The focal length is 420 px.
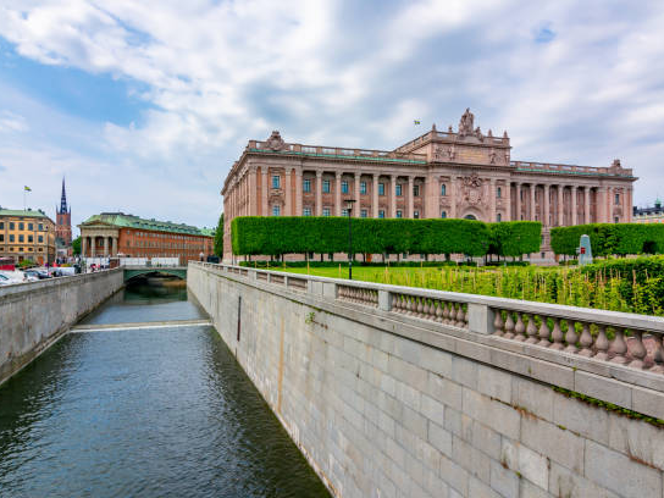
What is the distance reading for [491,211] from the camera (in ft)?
254

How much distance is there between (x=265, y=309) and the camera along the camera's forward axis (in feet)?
63.0

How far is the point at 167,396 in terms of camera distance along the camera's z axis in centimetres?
1968

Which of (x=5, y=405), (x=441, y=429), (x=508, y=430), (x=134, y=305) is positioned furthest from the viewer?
(x=134, y=305)

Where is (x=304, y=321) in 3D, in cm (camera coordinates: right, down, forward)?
(-91, 239, 1384)

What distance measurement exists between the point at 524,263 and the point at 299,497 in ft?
161

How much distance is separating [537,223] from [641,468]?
58515 mm

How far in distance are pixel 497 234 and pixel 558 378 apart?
176 feet

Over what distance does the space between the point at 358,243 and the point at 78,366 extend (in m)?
30.4

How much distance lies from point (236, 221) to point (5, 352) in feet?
91.8

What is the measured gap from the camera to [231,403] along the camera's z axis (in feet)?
61.9

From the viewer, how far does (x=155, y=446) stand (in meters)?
14.8

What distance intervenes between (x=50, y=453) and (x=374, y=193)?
2490 inches

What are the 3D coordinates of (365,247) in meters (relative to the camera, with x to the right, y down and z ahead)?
(3.76, -0.21, 47.82)

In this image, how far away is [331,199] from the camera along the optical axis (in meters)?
71.4

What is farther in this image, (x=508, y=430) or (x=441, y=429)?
(x=441, y=429)

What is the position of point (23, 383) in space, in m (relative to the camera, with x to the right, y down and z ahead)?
(-15.84, 6.93, 21.12)

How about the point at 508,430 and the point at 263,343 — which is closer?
the point at 508,430

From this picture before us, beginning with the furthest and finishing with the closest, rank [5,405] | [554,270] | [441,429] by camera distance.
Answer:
[5,405] > [554,270] > [441,429]

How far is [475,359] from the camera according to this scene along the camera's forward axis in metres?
6.40

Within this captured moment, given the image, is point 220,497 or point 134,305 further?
point 134,305

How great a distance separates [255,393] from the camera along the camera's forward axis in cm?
2009

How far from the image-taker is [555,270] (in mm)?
14216
